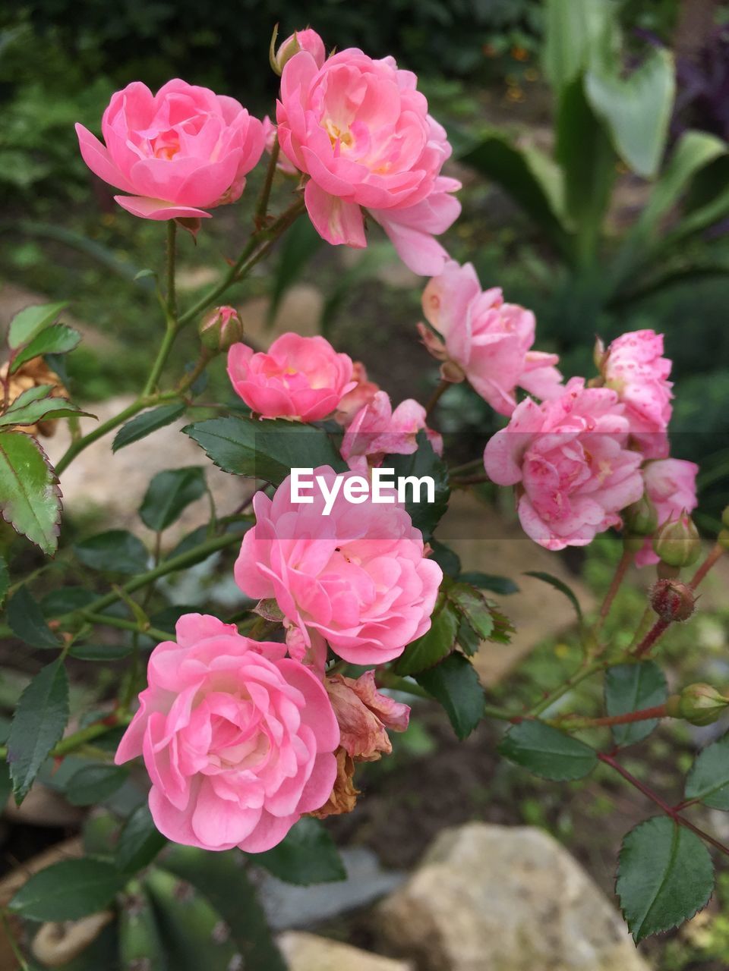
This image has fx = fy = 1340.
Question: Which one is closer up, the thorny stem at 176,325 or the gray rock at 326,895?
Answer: The thorny stem

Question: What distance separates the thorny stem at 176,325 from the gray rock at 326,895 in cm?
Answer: 34.0 cm

